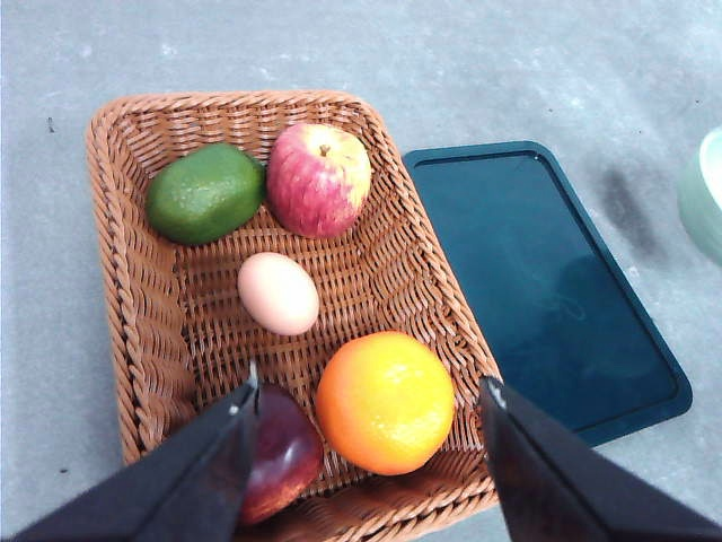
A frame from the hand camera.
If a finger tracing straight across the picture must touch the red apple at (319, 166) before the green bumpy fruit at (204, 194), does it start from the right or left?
right

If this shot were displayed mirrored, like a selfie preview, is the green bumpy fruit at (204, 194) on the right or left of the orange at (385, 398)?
right

